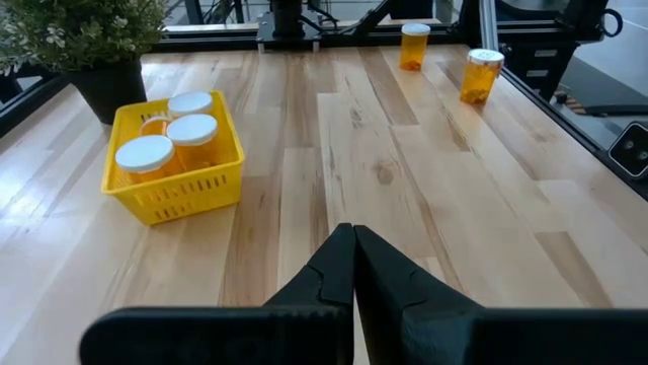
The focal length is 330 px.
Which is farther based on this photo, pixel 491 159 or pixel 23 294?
pixel 491 159

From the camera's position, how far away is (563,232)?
0.954 feet

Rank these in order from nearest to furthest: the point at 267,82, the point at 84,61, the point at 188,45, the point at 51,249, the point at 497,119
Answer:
1. the point at 51,249
2. the point at 84,61
3. the point at 497,119
4. the point at 267,82
5. the point at 188,45

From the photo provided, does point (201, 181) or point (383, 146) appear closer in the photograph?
point (201, 181)

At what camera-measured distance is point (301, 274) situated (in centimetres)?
7.0

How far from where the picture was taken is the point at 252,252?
0.278 meters

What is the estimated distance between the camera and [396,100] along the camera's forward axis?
0.482m

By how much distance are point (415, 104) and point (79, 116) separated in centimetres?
47.7

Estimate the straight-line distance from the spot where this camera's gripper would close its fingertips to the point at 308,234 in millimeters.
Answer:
187

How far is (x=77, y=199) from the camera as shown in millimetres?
330

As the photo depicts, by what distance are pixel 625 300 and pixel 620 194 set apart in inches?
5.41

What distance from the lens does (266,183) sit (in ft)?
1.139

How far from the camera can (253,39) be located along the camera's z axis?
0.644m

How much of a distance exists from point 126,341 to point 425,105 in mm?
483

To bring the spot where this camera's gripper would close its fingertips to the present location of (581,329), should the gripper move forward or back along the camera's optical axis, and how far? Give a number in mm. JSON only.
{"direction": "back", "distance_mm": 74}

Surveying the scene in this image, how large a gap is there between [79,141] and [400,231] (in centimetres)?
40.5

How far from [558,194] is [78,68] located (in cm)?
53.4

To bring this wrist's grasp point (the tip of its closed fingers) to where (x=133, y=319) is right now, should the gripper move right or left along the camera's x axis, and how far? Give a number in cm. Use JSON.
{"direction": "left", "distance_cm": 3.0}

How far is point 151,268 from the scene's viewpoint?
0.267m

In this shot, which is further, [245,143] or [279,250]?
[245,143]

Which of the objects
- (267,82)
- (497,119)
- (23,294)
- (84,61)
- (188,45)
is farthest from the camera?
(188,45)

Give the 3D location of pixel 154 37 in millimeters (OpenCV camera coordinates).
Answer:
(-201, -173, 379)

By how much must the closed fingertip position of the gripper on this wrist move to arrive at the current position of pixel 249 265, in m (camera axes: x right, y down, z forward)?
(-0.073, 0.046, 0.160)

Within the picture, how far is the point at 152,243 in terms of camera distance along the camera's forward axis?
11.28 inches

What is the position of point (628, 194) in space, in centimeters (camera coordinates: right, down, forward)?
(30.5, 0.9, 32.7)

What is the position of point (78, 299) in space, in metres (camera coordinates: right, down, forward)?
(-0.188, 0.087, 0.246)

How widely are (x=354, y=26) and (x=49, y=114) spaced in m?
0.536
